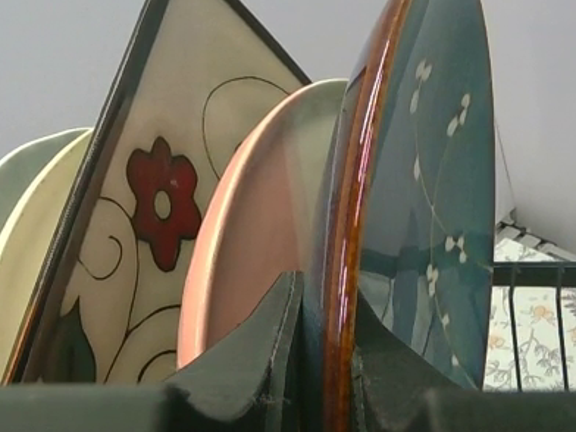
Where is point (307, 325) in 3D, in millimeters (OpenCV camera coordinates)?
(4, 19, 102)

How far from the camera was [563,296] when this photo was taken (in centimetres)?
56.9

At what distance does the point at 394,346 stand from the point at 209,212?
0.264 feet

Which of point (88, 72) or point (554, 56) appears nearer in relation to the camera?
point (88, 72)

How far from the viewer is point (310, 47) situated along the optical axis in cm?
48.8

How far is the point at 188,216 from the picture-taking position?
189 millimetres

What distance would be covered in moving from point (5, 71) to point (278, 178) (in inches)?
10.93

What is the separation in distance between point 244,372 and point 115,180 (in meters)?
0.09

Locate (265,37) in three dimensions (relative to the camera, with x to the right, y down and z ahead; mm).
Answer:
(-9, -70, 228)

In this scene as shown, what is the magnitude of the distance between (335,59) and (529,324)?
0.32 metres

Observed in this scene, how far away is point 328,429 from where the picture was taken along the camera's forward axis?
0.09 metres

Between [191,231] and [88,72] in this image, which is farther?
[88,72]

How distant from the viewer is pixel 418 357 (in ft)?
0.29

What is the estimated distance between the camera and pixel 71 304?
144 mm

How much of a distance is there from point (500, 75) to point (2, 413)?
2.082 ft

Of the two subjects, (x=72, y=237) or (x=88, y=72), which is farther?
(x=88, y=72)

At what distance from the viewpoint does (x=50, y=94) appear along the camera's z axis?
0.39 meters

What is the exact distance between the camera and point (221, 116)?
8.12 inches

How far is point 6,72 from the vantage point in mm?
376

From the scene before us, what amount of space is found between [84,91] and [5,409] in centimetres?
40.1

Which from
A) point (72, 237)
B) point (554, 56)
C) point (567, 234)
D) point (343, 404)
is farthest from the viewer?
point (567, 234)

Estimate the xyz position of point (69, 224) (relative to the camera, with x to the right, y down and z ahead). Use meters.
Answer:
(-0.054, 0.002, 0.145)

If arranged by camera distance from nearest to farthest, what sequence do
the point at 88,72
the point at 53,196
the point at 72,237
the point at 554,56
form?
the point at 72,237
the point at 53,196
the point at 88,72
the point at 554,56
